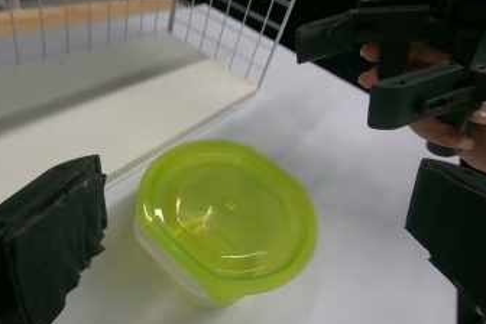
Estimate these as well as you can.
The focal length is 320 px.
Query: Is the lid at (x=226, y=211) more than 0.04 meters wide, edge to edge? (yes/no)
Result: Yes
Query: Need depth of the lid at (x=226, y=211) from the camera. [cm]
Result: Somewhere near 18.3 centimeters.
